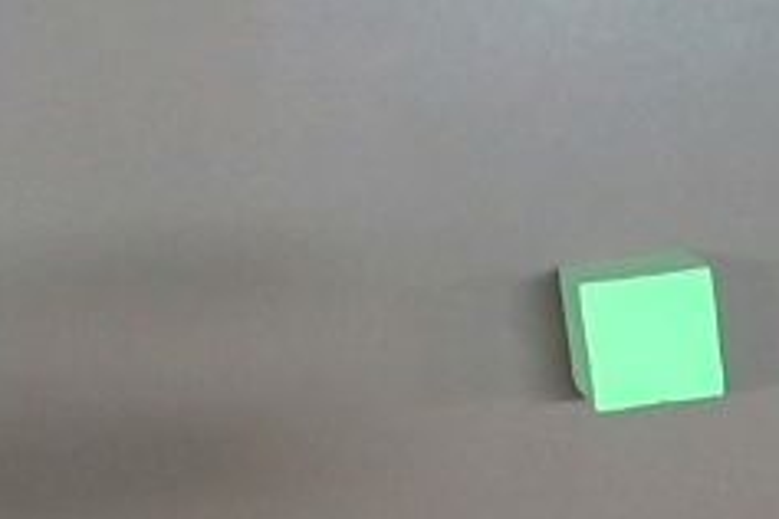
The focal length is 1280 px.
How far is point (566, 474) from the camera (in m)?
0.637
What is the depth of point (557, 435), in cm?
63.3
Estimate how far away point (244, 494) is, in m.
0.645
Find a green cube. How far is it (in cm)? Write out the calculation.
Position in the image: (639, 336)
Edges: (633, 261), (653, 405)
Apparent size = sqrt((653 - 633)^2 + (405 - 261)^2) = 145 px
True size: about 6.5 cm
Distance from the camera = focal length * true size / apparent size = 1280 * 6.5 / 145 = 57.4 cm
